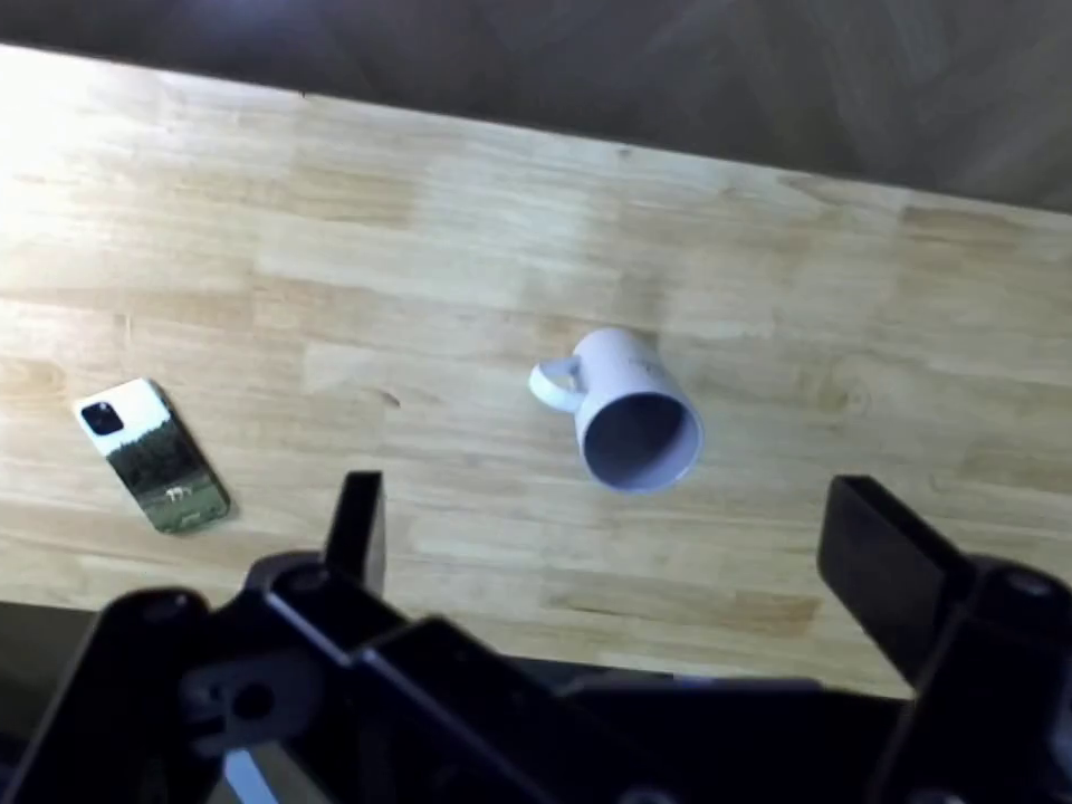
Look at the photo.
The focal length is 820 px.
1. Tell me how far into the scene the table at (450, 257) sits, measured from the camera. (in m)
It's 0.629 meters away.
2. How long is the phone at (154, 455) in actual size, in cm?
14.9 centimeters or so.
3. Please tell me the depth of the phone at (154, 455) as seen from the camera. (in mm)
That's 707 millimeters.
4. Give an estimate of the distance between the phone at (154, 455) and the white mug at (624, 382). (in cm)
40.7 centimeters
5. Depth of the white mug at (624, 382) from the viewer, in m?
Maybe 0.560 meters.
